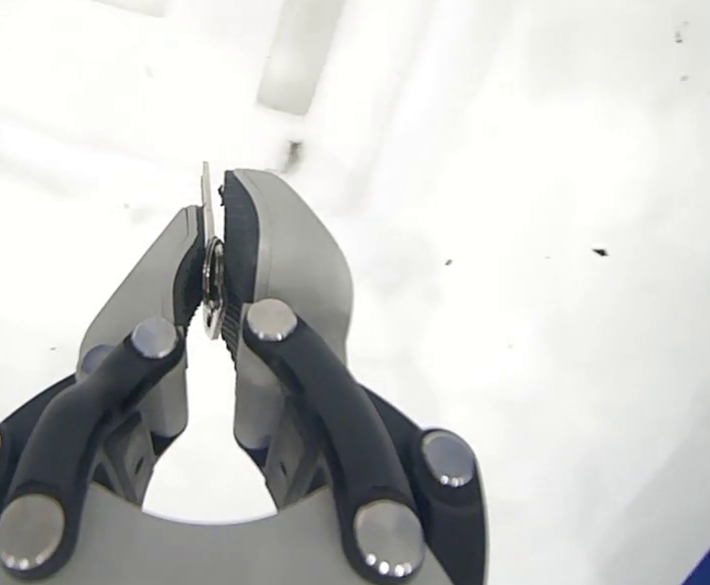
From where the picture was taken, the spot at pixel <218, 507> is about 0.346 m away.
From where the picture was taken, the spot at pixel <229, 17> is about 0.178 m away.
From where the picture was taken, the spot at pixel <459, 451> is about 0.084 m away.
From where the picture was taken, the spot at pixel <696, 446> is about 0.344 m away.
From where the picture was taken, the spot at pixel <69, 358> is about 0.281 m away.
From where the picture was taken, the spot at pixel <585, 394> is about 0.320 m away.
